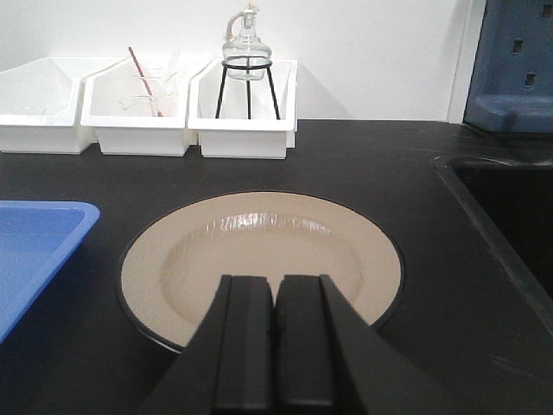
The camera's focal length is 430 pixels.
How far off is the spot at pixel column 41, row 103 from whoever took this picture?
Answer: Somewhere near 74.9 centimeters.
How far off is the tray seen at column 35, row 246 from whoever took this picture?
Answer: Somewhere near 43.9 centimeters.
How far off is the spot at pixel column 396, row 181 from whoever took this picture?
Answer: Somewhere near 57.7 centimeters.
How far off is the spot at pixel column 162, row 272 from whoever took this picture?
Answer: Somewhere near 34.4 centimeters.
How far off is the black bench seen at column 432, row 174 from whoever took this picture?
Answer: Somewhere near 59.9 centimeters.
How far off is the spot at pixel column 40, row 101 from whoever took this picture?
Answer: Somewhere near 74.6 centimeters.
